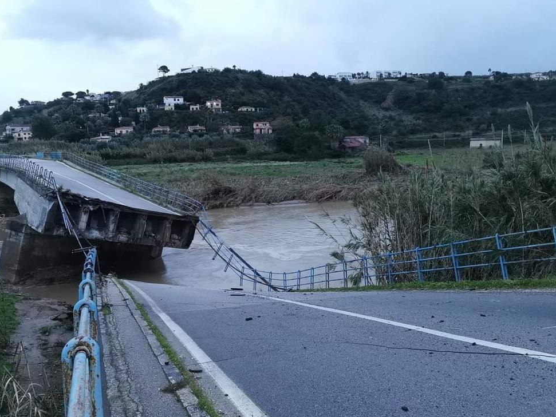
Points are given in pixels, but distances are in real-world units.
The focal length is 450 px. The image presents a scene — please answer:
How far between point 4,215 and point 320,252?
91.1ft

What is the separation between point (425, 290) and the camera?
31.9ft

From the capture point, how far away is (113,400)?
444 centimetres

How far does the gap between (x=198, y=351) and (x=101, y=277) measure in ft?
21.9

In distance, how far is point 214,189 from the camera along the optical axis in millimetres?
45596

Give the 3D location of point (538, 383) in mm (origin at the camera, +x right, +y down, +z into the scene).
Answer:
(2329, 1567, 4107)

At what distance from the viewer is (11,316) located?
9.45m

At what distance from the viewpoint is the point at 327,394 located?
436cm

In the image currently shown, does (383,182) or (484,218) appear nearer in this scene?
(484,218)

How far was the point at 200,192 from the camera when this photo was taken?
1771 inches

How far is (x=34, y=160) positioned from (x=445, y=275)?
47366mm

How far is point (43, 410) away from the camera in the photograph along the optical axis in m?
4.07

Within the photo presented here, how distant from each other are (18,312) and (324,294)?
23.5ft

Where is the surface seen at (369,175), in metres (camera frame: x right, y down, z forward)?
(10.45, -3.79, 52.00)

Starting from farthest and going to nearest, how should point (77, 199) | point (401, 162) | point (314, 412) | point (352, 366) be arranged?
point (401, 162) → point (77, 199) → point (352, 366) → point (314, 412)

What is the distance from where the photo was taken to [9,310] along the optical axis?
10.00m

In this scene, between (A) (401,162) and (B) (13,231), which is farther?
(A) (401,162)

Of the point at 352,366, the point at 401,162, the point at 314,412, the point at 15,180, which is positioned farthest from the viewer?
the point at 401,162

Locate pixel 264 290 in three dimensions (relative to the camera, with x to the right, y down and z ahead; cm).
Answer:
(-55, 340, 1887)

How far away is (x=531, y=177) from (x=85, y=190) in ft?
73.9

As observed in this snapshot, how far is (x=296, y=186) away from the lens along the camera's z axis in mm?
48894

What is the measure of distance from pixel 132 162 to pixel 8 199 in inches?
1305

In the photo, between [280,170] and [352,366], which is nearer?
[352,366]
